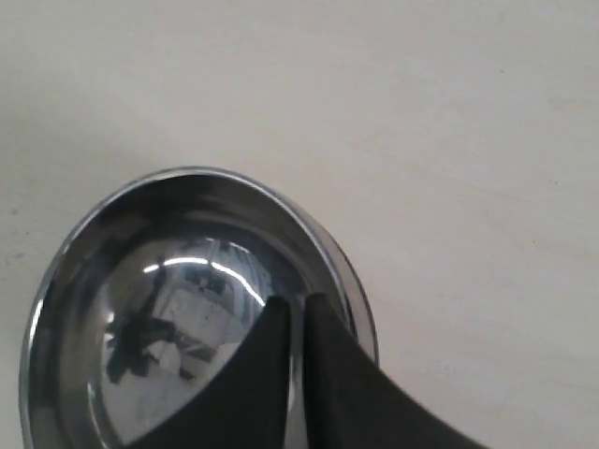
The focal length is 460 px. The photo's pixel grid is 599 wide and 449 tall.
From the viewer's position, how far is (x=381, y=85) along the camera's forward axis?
0.258 m

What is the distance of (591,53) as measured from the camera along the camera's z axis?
241mm

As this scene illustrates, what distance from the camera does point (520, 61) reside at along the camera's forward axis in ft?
0.810

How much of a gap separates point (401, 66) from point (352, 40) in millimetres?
33

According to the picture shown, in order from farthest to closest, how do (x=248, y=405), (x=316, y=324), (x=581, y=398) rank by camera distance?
1. (x=581, y=398)
2. (x=316, y=324)
3. (x=248, y=405)

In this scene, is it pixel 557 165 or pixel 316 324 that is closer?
pixel 316 324

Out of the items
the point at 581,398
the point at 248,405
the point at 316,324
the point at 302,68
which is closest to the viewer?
the point at 248,405

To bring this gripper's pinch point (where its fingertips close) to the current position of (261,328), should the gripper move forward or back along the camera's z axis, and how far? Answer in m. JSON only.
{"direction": "back", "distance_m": 0.024}

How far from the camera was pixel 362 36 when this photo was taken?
266 millimetres

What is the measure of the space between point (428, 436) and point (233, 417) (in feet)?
0.087

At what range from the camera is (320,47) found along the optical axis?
0.269m

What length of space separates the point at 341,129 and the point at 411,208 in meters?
0.058

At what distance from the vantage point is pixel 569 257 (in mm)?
223

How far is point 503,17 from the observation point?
254 mm

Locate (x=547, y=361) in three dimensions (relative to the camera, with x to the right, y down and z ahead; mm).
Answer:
(115, 72, 215)

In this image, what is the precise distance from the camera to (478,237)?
232mm

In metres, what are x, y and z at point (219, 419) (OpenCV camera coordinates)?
(-0.011, 0.030, 0.065)

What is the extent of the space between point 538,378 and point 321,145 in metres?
0.155

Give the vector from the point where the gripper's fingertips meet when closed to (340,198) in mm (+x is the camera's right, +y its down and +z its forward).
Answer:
(23, -35, 128)

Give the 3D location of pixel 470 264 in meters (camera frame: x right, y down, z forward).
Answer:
(0.085, 0.029, 0.230)

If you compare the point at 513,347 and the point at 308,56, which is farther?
the point at 308,56

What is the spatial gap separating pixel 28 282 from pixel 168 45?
0.163 m

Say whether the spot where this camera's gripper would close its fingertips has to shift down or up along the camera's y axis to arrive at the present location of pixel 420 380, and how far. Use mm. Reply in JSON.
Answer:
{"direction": "down", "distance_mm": 52}

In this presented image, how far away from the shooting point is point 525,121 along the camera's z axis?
24.0cm

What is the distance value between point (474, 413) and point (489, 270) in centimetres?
6.7

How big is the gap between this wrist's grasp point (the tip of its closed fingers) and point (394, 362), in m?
0.125

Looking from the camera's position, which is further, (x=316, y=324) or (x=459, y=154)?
(x=459, y=154)
